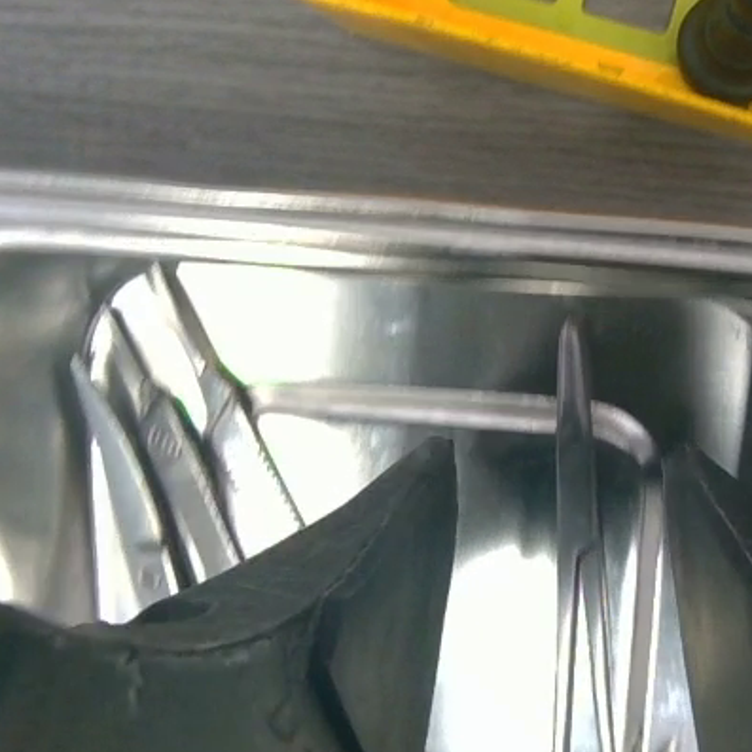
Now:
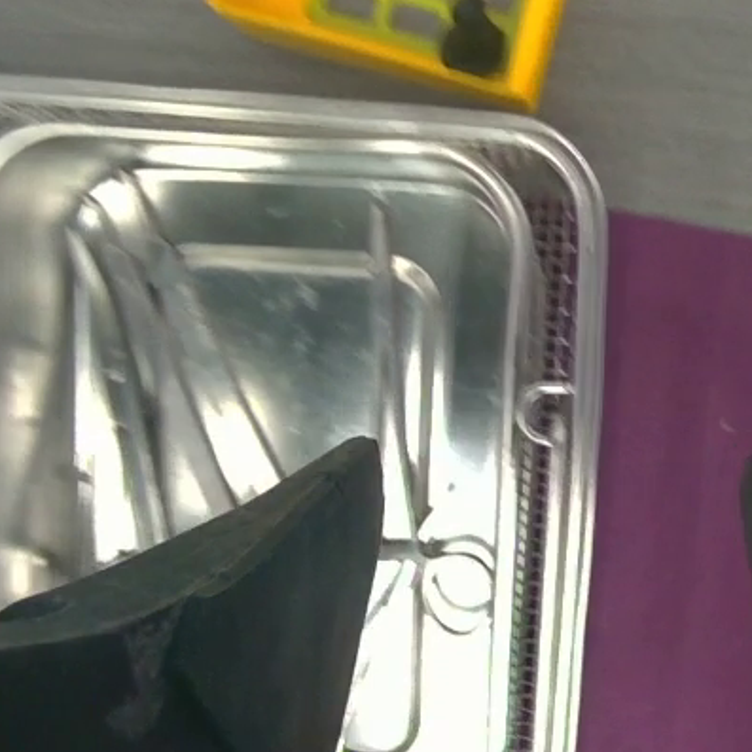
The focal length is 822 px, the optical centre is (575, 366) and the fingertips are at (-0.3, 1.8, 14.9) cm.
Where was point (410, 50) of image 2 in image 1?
[627, 57]
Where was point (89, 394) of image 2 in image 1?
[119, 584]
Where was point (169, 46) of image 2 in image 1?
[219, 49]
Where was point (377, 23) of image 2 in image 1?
[565, 7]
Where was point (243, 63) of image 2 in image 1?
[339, 72]
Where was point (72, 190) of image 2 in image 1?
[70, 305]
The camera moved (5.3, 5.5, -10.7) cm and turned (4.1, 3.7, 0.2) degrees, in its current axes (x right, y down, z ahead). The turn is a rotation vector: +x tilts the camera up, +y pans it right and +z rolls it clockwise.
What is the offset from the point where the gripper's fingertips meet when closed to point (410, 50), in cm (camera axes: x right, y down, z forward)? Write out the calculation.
Same point in image 1: (627, 57)
Lens distortion: small
Corrected for the turn = (627, 57) rotated by (-4.1, -3.7, -0.2) degrees = (572, 123)
Disparity in x = 572 − 410 = 162 px
Pixels from centre = 572 − 575 = -3 px
Depth = (focal length × move right − pixels from centre × move ahead) ÷ disparity = (822 × 5.3 − (-3) × (-10.7)) ÷ 162 = (4356.6 − 32.1) ÷ 162 = 4324.5 ÷ 162 = 26.7 cm
Right of the camera = (x − centre x) × depth ÷ focal length = (410 − 575) × 26.7 ÷ 822 = -5.4 cm
Down from the camera = (y − centre y) × depth ÷ focal length = (50 − 366) × 26.7 ÷ 822 = -10.3 cm
From the fingertips = (right, down, depth) − fingertips = (-5.4, -10.3, 26.7) − (-0.3, 1.8, 14.9) = (-5.1, -12.1, 11.8) cm
Between the fingers? no
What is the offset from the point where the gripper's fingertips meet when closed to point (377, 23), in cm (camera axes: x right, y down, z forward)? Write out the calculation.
Same point in image 1: (565, 7)
Lens distortion: small
Corrected for the turn = (565, 7) rotated by (-4.1, -3.7, -0.2) degrees = (512, 74)
Disparity in x = 512 − 377 = 135 px
Pixels from centre = 512 − 575 = -63 px
Depth = (focal length × move right − pixels from centre × move ahead) ÷ disparity = (822 × 5.3 − (-63) × (-10.7)) ÷ 135 = (4356.6 − 674.1) ÷ 135 = 3682.5 ÷ 135 = 27.3 cm
Right of the camera = (x − centre x) × depth ÷ focal length = (377 − 575) × 27.3 ÷ 822 = -6.6 cm
Down from the camera = (y − centre y) × depth ÷ focal length = (23 − 366) × 27.3 ÷ 822 = -11.4 cm
From the fingertips = (right, down, depth) − fingertips = (-6.6, -11.4, 27.3) − (-0.3, 1.8, 14.9) = (-6.3, -13.2, 12.4) cm
Between the fingers? no
